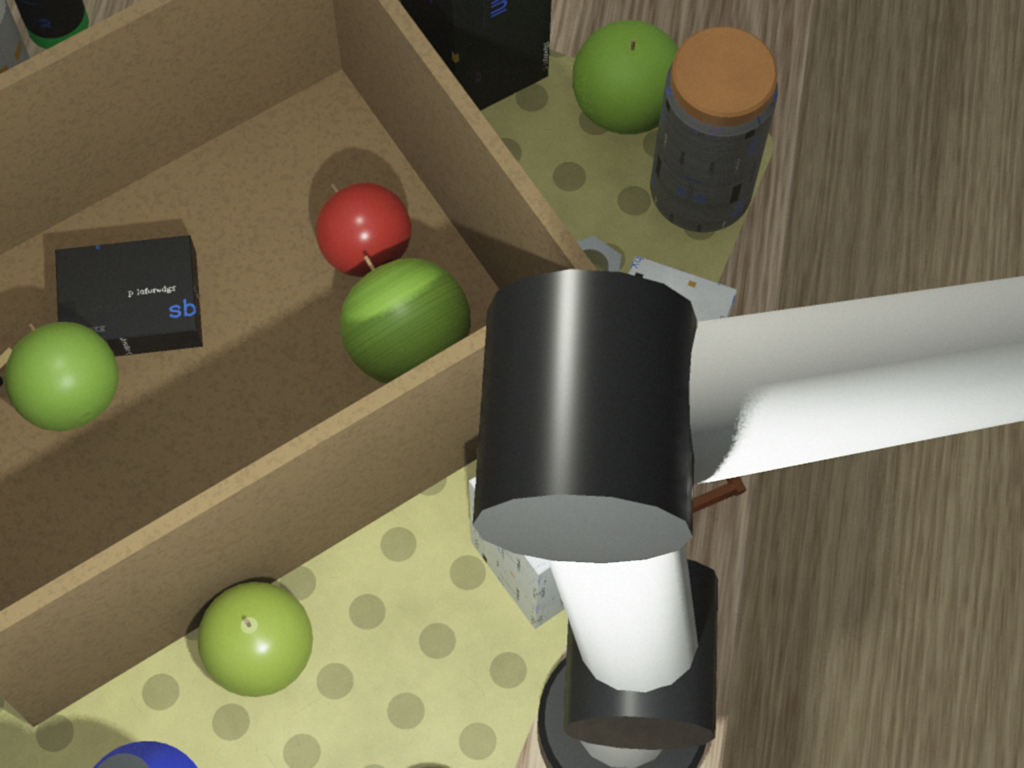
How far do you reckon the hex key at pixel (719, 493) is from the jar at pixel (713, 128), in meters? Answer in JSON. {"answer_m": 0.23}
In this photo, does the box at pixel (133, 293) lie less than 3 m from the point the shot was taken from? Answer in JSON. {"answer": true}
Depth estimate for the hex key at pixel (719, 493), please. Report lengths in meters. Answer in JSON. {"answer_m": 1.20}
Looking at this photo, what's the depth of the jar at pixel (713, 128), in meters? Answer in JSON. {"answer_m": 1.15}
